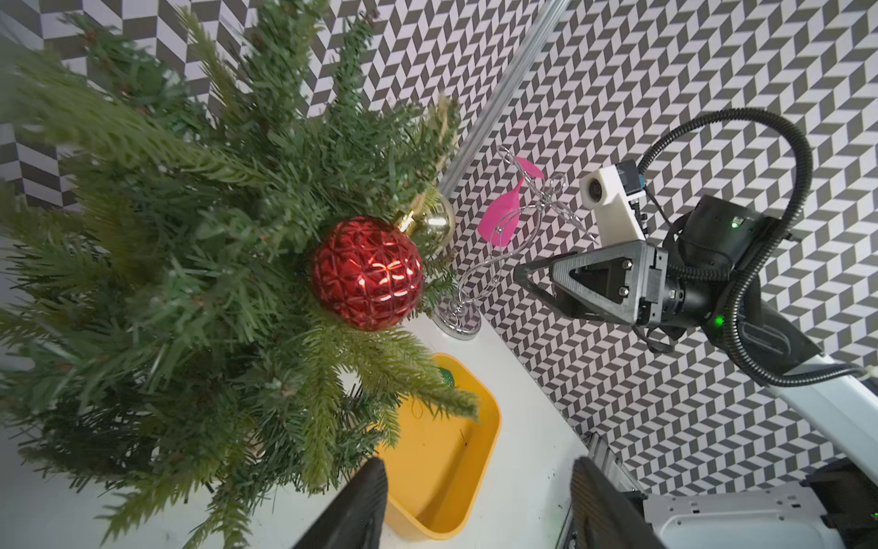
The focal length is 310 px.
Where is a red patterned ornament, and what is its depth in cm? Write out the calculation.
Position in the image: (367, 271)
Endpoints: (322, 242), (416, 305)
Size in pixels = √((416 - 322)² + (305 - 242)²) = 113 px
Real size ≈ 5.2 cm
Distance = focal length · real size / size in pixels = 310 · 5.2 / 113 = 14.3 cm
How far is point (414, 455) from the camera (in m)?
0.463
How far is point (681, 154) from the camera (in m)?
0.585
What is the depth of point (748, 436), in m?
0.609
